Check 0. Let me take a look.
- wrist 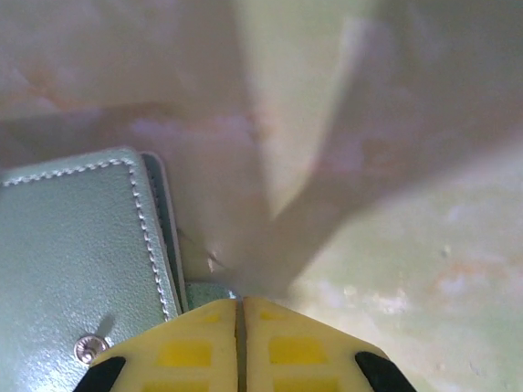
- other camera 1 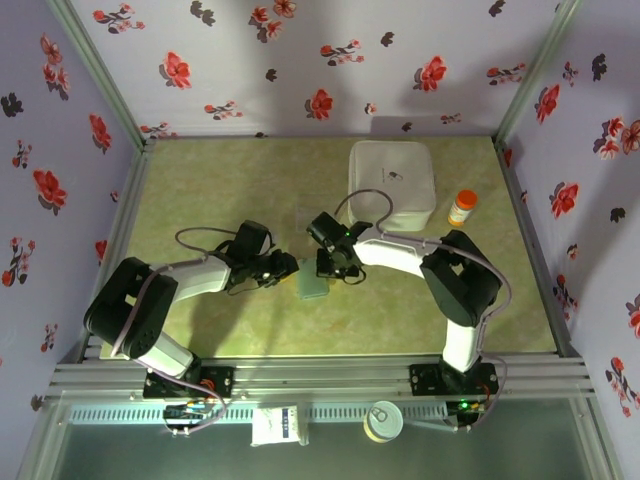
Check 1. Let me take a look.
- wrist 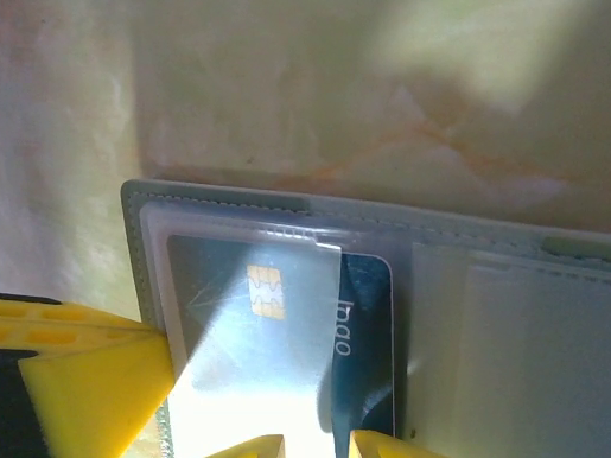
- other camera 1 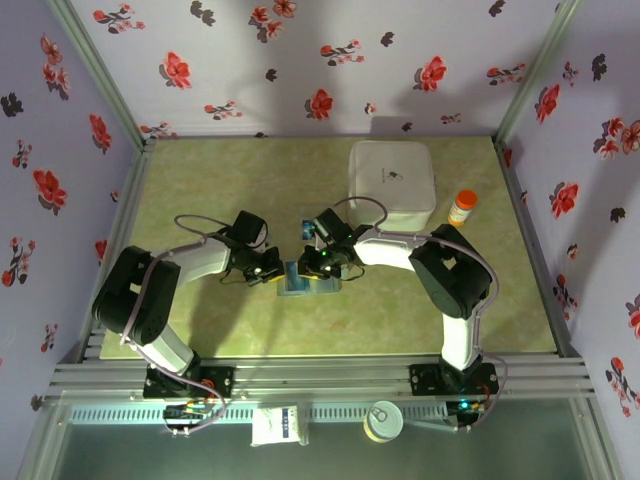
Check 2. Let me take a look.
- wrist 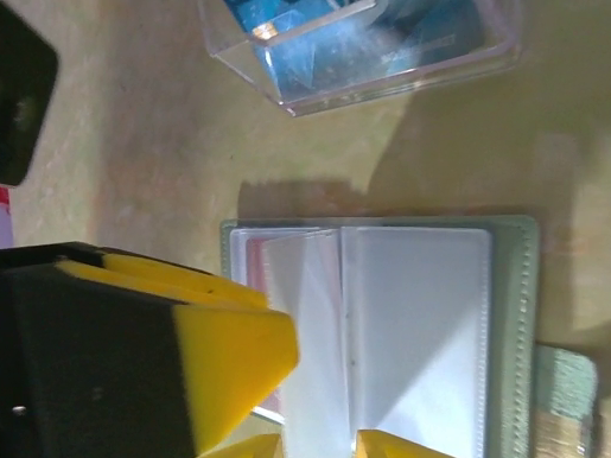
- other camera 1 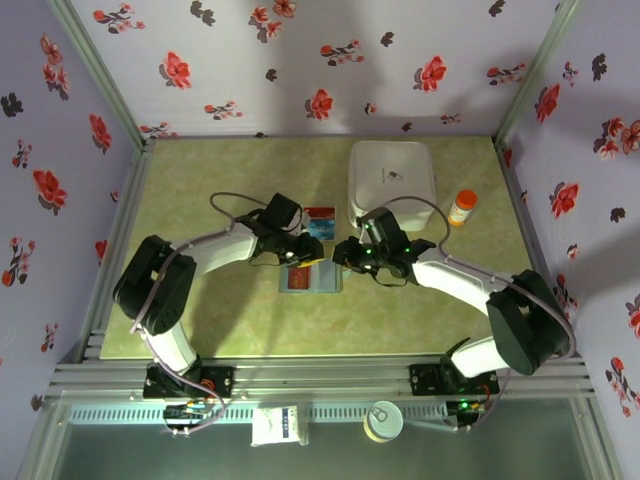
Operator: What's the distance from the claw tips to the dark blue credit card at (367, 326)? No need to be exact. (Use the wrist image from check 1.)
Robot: That's about 28 mm.
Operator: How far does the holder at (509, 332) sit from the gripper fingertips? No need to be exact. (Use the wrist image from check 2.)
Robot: 85 mm in a straight line.
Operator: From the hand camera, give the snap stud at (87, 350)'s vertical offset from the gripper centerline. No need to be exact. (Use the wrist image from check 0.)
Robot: Approximately 17 mm down.
